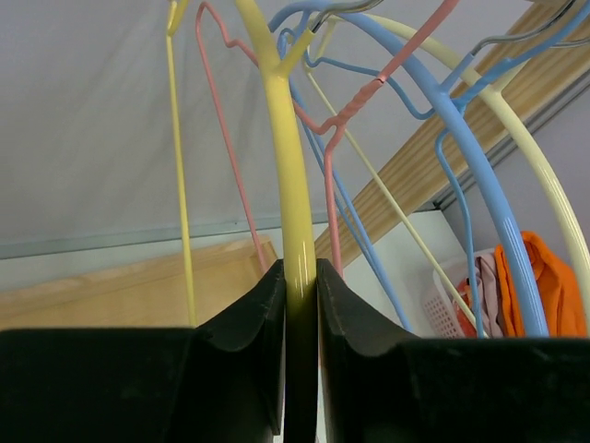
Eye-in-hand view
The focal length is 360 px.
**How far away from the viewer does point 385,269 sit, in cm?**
75.9 centimeters.

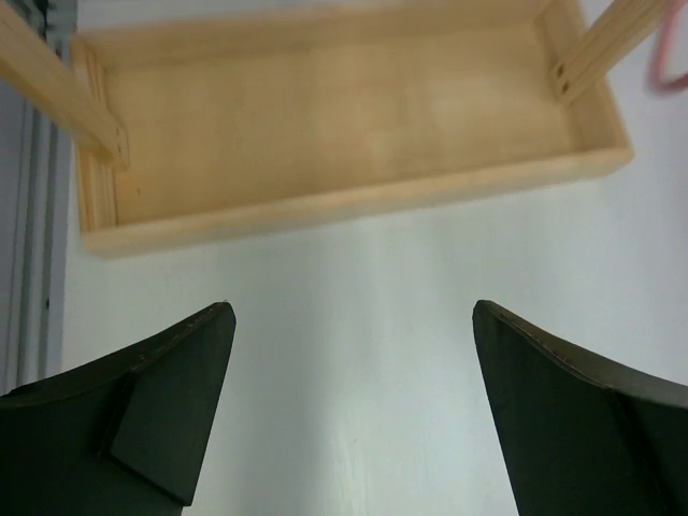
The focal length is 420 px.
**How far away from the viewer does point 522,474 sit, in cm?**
10.8 centimeters.

